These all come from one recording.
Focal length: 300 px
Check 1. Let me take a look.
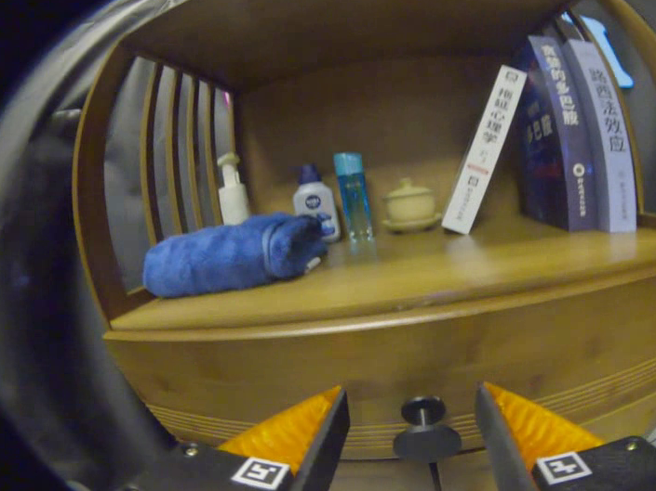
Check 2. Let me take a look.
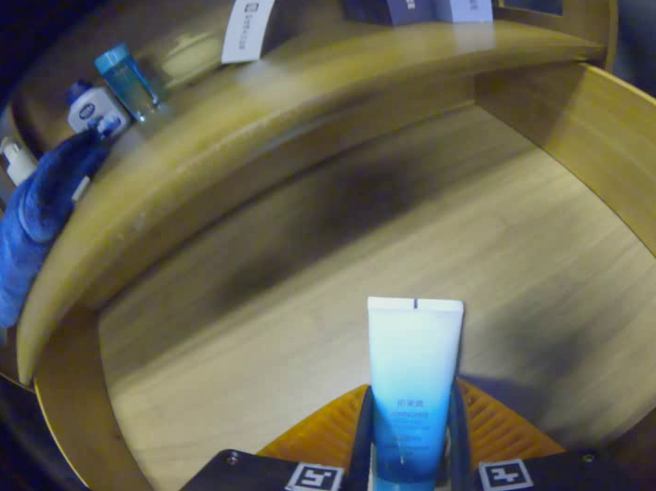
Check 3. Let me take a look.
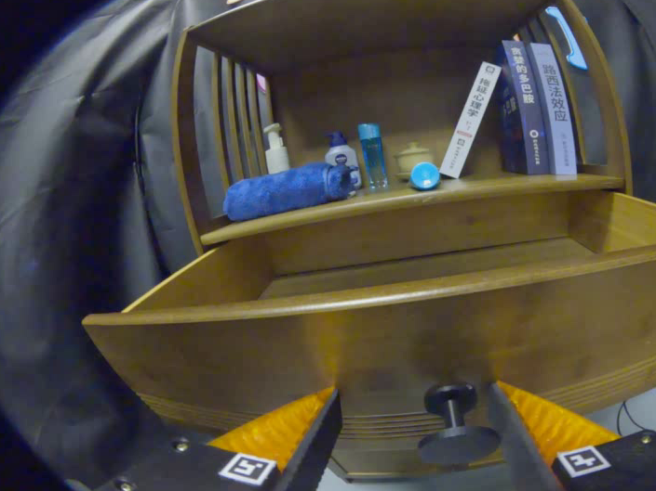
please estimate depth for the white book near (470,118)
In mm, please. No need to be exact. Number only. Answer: 405
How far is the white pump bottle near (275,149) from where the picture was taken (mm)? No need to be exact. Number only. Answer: 559
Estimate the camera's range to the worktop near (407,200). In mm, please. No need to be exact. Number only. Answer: 299
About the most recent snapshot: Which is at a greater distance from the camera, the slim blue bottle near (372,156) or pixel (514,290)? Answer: slim blue bottle near (372,156)
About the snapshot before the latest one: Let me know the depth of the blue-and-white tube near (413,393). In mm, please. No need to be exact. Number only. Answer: 114
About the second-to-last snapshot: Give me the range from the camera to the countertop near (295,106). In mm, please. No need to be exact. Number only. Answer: 110
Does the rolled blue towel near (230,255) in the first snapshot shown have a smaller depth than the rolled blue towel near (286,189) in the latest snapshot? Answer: Yep.
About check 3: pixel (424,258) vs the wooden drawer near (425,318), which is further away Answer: pixel (424,258)
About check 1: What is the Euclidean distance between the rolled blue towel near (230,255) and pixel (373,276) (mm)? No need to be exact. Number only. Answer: 120
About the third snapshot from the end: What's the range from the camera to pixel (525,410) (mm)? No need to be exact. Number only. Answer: 87
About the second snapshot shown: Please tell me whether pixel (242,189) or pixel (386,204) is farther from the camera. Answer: pixel (242,189)
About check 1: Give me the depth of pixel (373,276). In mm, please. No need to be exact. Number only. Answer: 218
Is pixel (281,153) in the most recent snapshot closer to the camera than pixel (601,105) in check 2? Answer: Nope.
